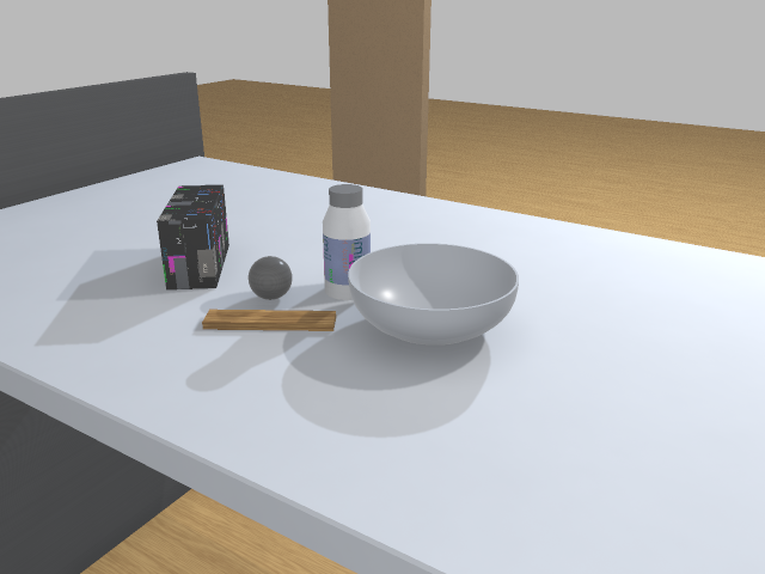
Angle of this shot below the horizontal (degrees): 24
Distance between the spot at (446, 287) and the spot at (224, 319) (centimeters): 20
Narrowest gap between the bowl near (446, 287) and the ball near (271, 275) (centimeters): 7
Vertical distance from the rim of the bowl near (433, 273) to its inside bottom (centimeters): 5
